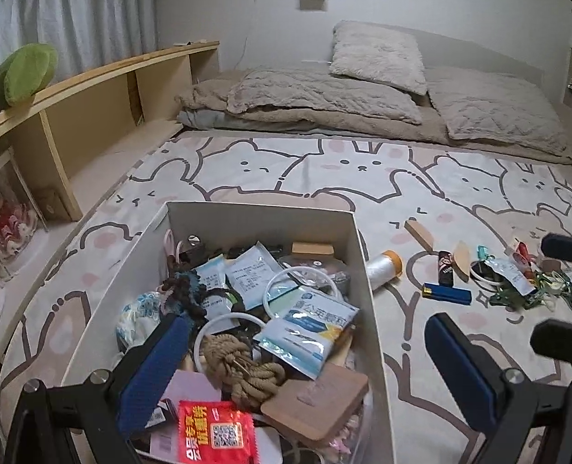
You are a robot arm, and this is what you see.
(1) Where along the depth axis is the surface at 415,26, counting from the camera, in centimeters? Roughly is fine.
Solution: 95
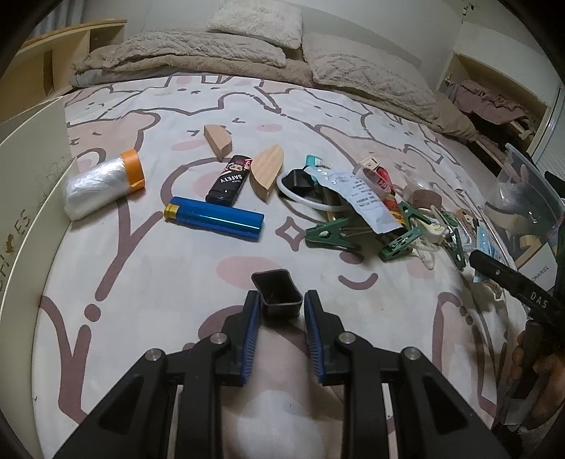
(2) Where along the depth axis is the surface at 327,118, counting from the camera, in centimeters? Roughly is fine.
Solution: 41
